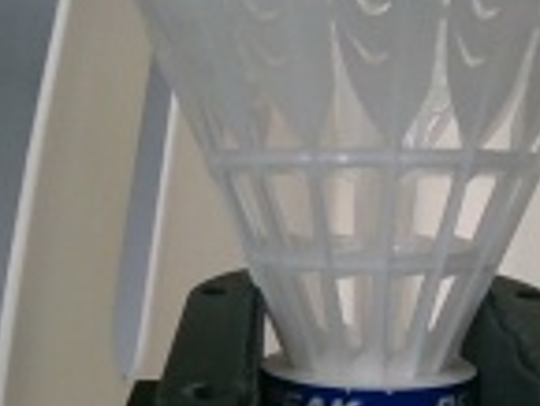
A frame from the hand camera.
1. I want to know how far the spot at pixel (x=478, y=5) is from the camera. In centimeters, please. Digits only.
7.0
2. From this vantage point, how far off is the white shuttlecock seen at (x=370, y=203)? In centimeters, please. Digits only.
7.8
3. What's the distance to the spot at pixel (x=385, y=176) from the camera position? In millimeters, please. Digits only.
77
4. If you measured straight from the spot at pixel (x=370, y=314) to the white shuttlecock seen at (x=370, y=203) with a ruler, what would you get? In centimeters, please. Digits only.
1.2
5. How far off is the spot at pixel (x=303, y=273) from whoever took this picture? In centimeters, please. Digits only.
8.2
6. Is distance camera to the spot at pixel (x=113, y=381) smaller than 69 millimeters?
no
